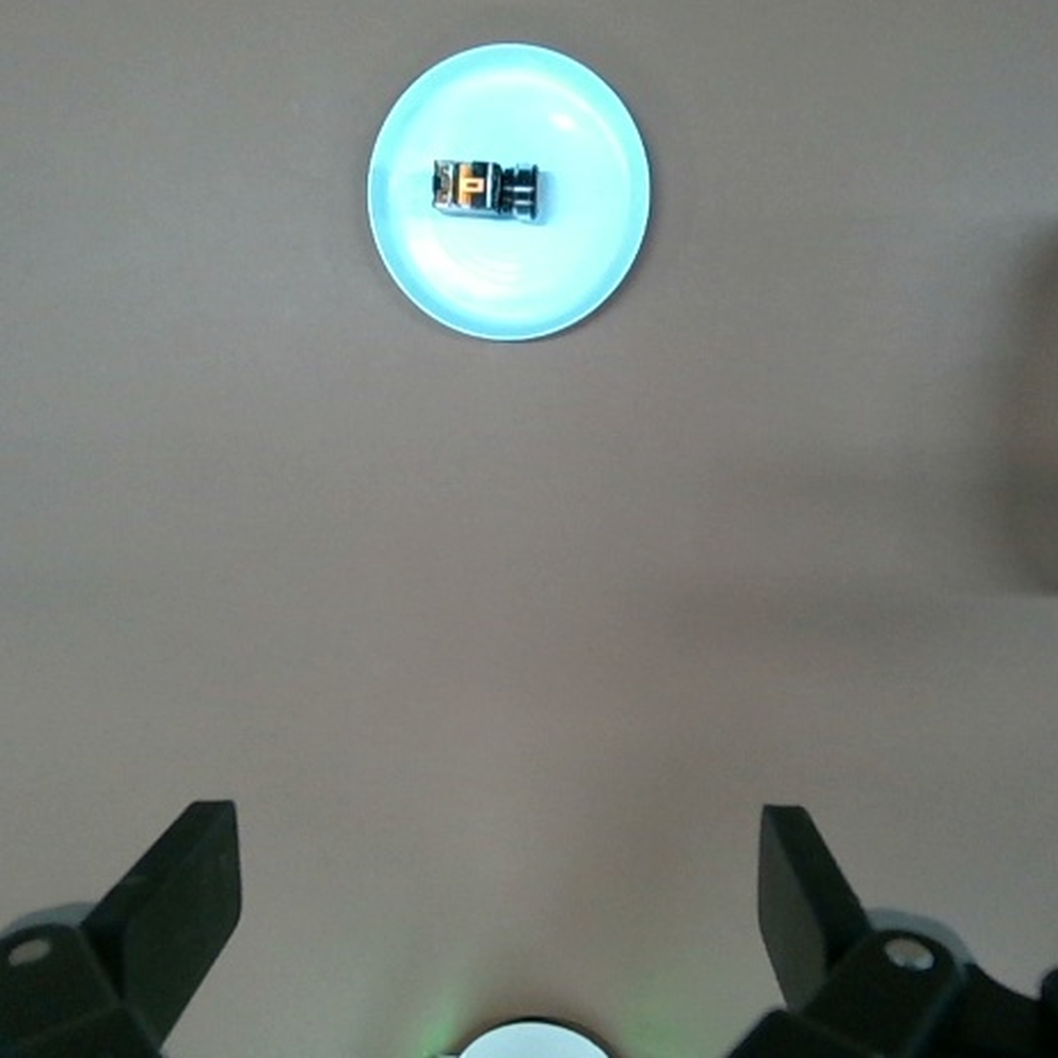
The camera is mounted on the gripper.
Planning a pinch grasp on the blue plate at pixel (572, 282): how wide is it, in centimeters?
18.6
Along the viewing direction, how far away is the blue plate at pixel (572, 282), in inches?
23.4
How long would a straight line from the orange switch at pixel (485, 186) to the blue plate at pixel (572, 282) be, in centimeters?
8.3
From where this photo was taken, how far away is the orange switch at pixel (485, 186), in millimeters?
560
